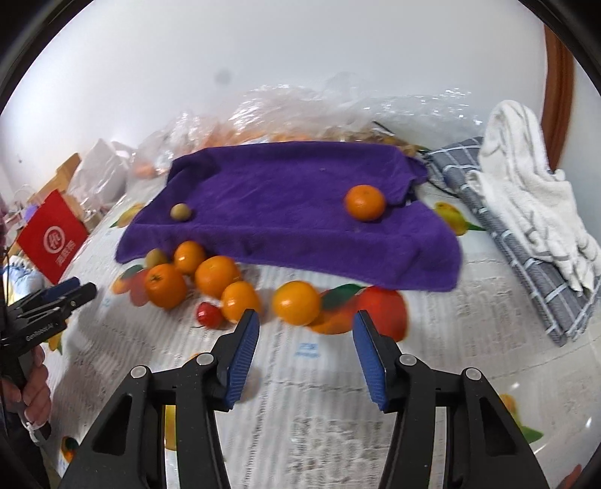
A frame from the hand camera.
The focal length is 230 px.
Query: If the tangerine located at (365, 202) tows the small red fruit located at (209, 314) behind it, which way is the pair heading in the image, right or left?
Result: right
Query: If the small yellow-green fruit located at (181, 212) were pushed to the left in the image, would it end up nearer the photo's centre?
Result: no
Query: Wedging a spacer between the small yellow-green fruit located at (181, 212) and the tangerine located at (365, 202), should it be placed just left or right of the small yellow-green fruit located at (181, 212) in the image?
Result: right
Query: Would a line sliding down from the top of the photo reach the small yellow-green fruit located at (181, 212) before the small red fruit located at (209, 314)?
Result: yes
Query: With a single light equally far from each, which of the small red fruit located at (209, 314) or the tangerine located at (365, 202) would shade a bigger patch of the surface behind it?
Result: the tangerine
Query: Assuming grippers parked at each side edge of the image and the closer one picks things up, will the left gripper pick up the small red fruit located at (209, 314)?
Result: yes
